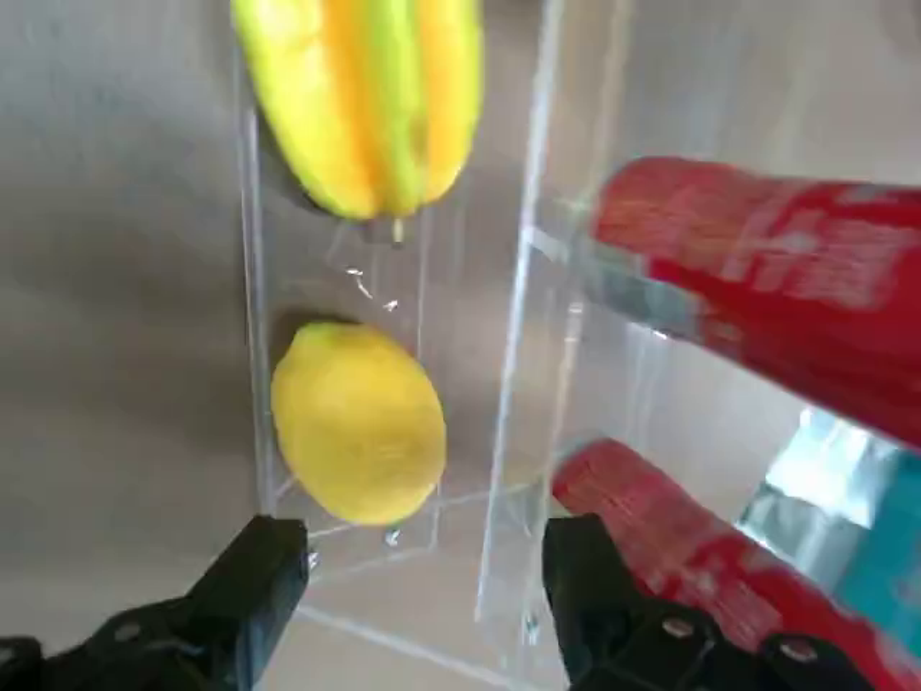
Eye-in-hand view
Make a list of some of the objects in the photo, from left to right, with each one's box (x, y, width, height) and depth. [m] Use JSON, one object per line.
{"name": "clear plastic container", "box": [240, 0, 681, 690], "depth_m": 0.314}
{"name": "yellow lemon", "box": [272, 322, 174, 203], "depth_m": 0.196}
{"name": "red soda can", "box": [553, 439, 368, 252], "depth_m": 0.168}
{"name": "red soda can", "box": [584, 157, 337, 291], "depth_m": 0.113}

